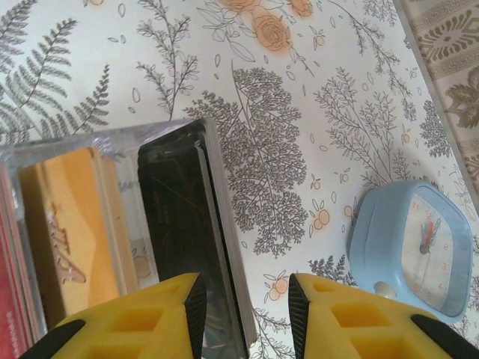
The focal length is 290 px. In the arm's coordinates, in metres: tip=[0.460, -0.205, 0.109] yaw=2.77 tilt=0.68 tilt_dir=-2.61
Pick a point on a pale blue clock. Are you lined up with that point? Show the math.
Pale blue clock: pixel (410, 250)
Going straight down, the gripper lands at: (230, 276)
Error right in the picture ≈ 0.157 m
Error up in the picture ≈ -0.012 m, ignoring height (the point only appears above the landing spot because of the viewpoint)
Picture right, in the arm's axes = (cos(yaw), sin(yaw)) = (cos(2.77), sin(2.77)) = (-0.932, 0.363)
Picture up, in the arm's axes = (-sin(yaw), cos(yaw)) = (-0.363, -0.932)
Move = error right · picture right + error up · picture up = 0.157 · (-0.932, 0.363) + (-0.012) · (-0.363, -0.932) = (-0.142, 0.068) m
Target = tip + move = (0.460, -0.205) + (-0.142, 0.068) = (0.318, -0.137) m
Distance to move = √((-0.142)² + 0.068²) = 0.157 m
Lined up (within 0.02 m)? 0.157 ≥ 0.02, so no
